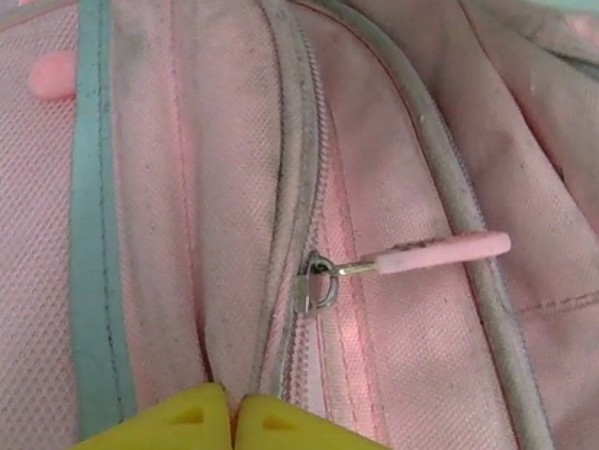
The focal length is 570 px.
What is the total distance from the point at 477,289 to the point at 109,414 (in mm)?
81

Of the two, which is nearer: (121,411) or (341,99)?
(121,411)

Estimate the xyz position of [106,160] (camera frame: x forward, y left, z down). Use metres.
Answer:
(0.123, 0.043, -0.014)

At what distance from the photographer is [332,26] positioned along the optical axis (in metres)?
0.167

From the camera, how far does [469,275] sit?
131mm

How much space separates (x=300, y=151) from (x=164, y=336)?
0.148ft

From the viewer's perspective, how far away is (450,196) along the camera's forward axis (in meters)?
0.138

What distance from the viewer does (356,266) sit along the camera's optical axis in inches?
4.71

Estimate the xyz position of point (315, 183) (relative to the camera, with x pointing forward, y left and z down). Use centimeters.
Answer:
(11.7, -0.3, -0.8)

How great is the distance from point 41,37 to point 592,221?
0.145 metres

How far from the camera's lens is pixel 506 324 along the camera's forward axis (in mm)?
126

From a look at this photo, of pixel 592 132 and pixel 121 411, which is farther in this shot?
pixel 592 132

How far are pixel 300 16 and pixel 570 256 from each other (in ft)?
0.323

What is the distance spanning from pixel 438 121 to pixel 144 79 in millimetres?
73

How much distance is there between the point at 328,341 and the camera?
125 millimetres

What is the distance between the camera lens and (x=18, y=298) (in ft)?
0.386

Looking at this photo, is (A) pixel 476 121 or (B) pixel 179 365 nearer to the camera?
(B) pixel 179 365

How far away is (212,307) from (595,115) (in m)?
0.093

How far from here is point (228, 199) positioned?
0.114 m

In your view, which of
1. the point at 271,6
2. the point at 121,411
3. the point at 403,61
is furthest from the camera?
the point at 403,61

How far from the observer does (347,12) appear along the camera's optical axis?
16.7 cm

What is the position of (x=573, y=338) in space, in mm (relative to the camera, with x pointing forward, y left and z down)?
(132, -59, 25)

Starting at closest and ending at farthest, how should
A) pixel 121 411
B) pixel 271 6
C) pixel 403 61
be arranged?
pixel 121 411 → pixel 271 6 → pixel 403 61
